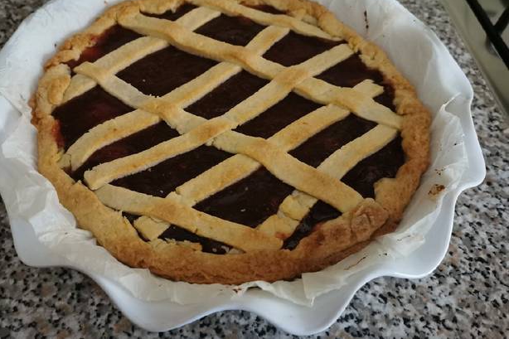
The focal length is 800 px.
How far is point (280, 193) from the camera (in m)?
0.483
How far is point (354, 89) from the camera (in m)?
0.536
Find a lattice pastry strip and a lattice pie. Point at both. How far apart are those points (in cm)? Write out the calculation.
Lattice pastry strip: at (220, 126), depth ~ 50.8 cm
Lattice pie: at (229, 136), depth ~ 50.6 cm
Gap across the image ~ 0.8 cm
Depth gap = 50.8 - 50.6 = 0.2 cm
Straight-line distance = sqrt(gap across the image**2 + depth gap**2) = sqrt(0.8**2 + 0.2**2) = 0.8 cm
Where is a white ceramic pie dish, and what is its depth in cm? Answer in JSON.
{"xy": [251, 299], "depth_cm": 42.1}
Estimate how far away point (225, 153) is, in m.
0.502
